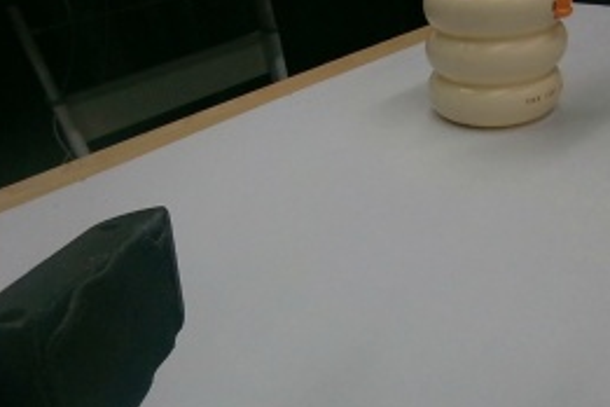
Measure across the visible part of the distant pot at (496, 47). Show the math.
Physical span ≈ 9.8 cm
Edges: (426, 50), (564, 50)
Span in the image = 564 - 426 = 138 px
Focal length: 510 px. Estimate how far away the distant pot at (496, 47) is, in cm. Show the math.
Depth = focal length × physical span / span in the image = 510 × 9.8 / 138 = 36.2 cm
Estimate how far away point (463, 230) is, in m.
0.29
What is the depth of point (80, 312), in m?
0.07
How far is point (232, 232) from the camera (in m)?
0.31
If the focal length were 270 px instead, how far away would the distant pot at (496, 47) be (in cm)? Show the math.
Depth = focal length × physical span / span in the image = 270 × 9.8 / 138 = 19.2 cm
